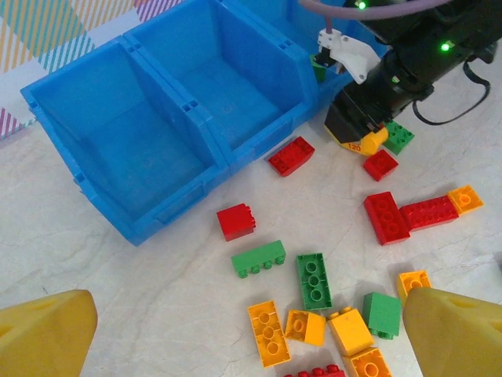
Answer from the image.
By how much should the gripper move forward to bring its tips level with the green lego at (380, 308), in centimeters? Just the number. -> 17.5
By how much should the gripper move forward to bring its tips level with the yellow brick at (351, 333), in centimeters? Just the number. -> 15.6
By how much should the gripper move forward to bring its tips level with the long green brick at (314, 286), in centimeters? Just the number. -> 20.3
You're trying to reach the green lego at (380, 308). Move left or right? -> right
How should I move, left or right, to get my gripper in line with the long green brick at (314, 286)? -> right
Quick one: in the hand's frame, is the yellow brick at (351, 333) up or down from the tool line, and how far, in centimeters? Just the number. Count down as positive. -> 20.6
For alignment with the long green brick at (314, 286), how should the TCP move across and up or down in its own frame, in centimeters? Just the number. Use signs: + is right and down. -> 7.9, 18.4
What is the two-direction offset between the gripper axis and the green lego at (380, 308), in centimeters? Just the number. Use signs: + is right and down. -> 14.6, 19.1
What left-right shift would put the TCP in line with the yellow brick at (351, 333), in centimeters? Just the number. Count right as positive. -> 11.0
